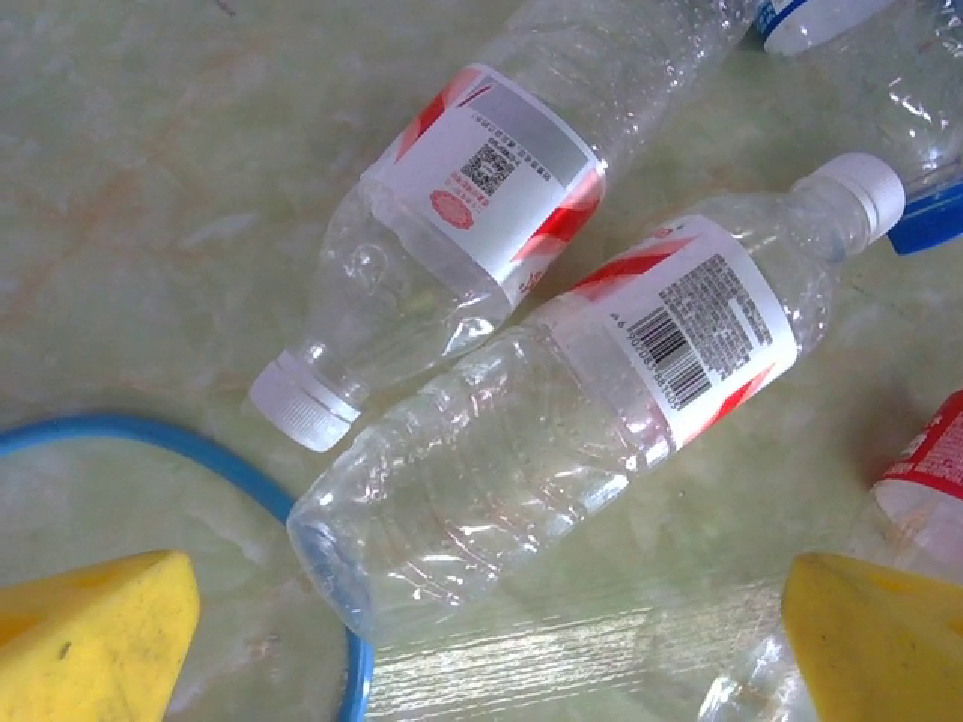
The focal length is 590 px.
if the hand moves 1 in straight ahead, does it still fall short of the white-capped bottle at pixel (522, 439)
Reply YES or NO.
YES
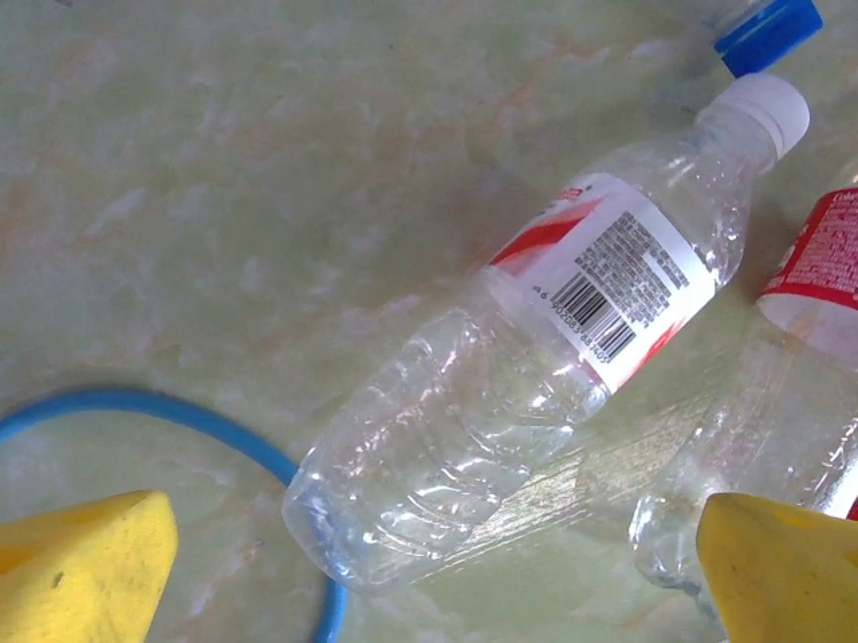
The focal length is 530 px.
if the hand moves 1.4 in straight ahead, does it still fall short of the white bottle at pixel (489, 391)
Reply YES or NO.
YES
